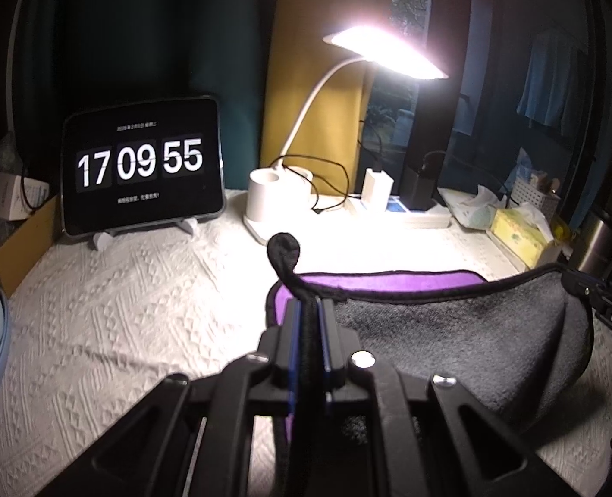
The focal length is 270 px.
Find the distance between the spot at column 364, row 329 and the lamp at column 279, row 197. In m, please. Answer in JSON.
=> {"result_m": 0.251}
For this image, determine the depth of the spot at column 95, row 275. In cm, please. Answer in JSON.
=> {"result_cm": 23.6}
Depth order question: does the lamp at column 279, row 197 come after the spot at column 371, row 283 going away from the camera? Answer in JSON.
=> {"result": true}
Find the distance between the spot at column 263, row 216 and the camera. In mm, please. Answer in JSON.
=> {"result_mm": 349}
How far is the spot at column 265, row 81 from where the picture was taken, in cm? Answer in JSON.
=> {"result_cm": 32.7}
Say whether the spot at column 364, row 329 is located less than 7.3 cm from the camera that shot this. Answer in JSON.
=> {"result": false}
